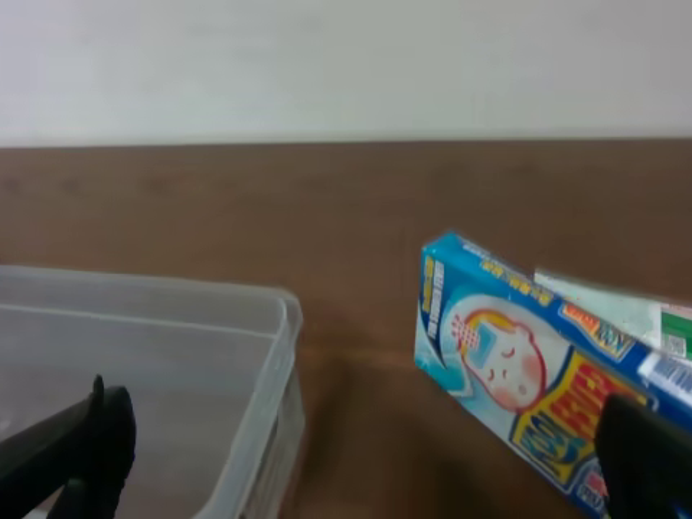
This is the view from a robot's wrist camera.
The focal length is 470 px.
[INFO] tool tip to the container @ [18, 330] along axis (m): 0.186
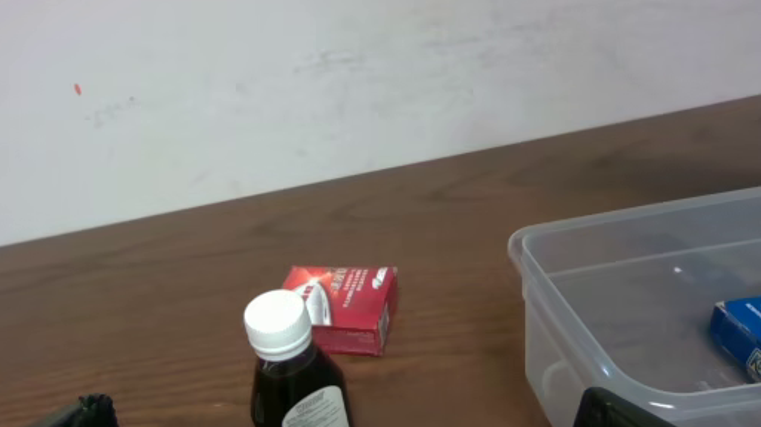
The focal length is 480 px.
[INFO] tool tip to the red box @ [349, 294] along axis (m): 0.228
